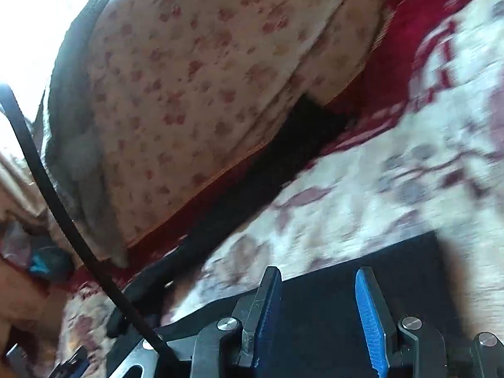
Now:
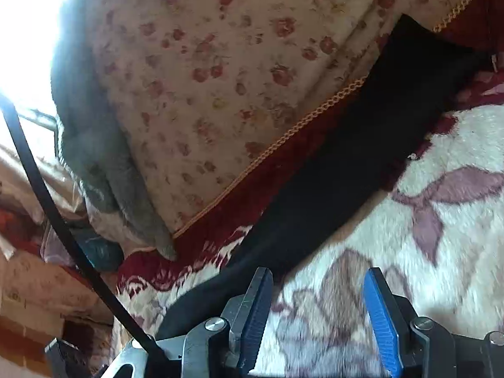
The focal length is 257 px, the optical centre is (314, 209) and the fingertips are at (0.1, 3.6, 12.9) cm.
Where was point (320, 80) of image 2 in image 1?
[245, 136]
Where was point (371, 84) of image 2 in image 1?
[276, 141]
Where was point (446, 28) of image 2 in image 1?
[330, 103]
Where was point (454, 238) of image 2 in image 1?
[294, 223]
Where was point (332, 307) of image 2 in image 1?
[231, 264]
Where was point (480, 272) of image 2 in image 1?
[303, 237]
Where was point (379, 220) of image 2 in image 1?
[262, 219]
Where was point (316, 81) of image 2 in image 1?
[243, 137]
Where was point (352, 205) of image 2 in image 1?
[249, 212]
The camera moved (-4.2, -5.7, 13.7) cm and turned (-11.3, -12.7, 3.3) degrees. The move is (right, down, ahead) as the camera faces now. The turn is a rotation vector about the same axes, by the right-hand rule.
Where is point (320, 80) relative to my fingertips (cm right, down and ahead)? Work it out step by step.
Same point in image 1: (245, 136)
Lens distortion: too large to triangulate
Estimated depth ≈ 26.8 cm
Right of the camera ≈ 0.7 cm
Down from the camera ≈ -14.8 cm
Offset = (right, down, depth) − fingertips = (0.7, -14.8, 26.8) − (0.1, 3.6, 12.9) = (0.6, -18.4, 13.9) cm
Between the fingers? no
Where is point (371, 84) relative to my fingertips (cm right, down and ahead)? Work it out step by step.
Same point in image 1: (276, 141)
Lens distortion: too large to triangulate
Estimated depth ≈ 23.5 cm
Right of the camera ≈ 5.8 cm
Down from the camera ≈ -12.8 cm
Offset = (right, down, depth) − fingertips = (5.8, -12.8, 23.5) − (0.1, 3.6, 12.9) = (5.7, -16.4, 10.6) cm
Between the fingers? no
